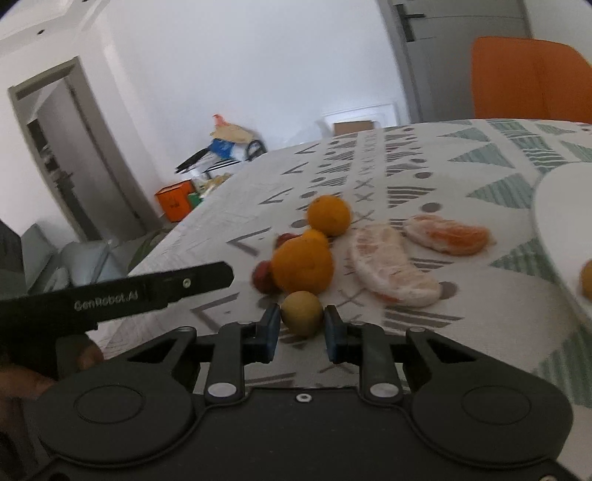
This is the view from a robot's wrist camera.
To touch the small yellow-green fruit seen at (x=300, y=308), would the camera have to travel farther than the small orange seen at (x=329, y=216) is from it?
[1] no
[2] yes
Answer: [1]
After turning the picture upside down, would the small yellow-green fruit seen at (x=300, y=308) end up nearer the top edge than the small orange seen at (x=329, y=216)?
[1] yes
[2] no
Answer: [1]
